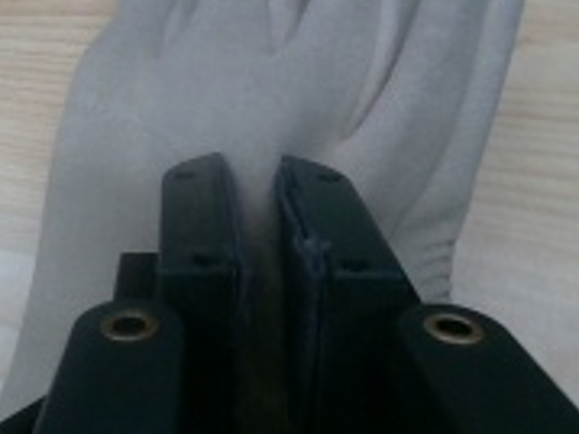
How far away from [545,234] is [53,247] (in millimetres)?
117

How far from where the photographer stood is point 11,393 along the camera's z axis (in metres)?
0.132

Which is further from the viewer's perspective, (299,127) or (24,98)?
(24,98)

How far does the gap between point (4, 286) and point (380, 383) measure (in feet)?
0.360

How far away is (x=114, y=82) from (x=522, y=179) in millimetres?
106

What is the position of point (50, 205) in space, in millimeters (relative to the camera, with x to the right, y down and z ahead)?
(-53, -2, 149)

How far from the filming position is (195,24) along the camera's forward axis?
0.163 metres

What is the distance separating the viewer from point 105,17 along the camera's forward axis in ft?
0.678

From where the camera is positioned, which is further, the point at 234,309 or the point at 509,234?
the point at 509,234

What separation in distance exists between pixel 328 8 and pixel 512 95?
7.0cm

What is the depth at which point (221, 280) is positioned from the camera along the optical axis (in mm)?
78

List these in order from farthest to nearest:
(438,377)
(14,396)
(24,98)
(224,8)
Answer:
(24,98)
(224,8)
(14,396)
(438,377)

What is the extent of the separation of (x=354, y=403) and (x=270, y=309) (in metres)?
0.021

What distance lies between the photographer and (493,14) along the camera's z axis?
163 millimetres

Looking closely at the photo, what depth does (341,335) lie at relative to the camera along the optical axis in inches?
3.15

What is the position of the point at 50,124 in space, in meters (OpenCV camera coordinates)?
(-0.065, -0.025, 0.183)

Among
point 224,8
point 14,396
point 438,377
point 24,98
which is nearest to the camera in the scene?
point 438,377

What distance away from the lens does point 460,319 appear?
7.7 centimetres

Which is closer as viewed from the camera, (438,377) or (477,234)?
(438,377)

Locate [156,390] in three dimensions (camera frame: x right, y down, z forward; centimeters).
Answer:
(-1.2, 1.5, 6.2)

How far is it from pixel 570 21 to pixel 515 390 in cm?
18.6

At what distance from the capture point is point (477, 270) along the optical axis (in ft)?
0.573

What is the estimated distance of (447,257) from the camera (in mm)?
143
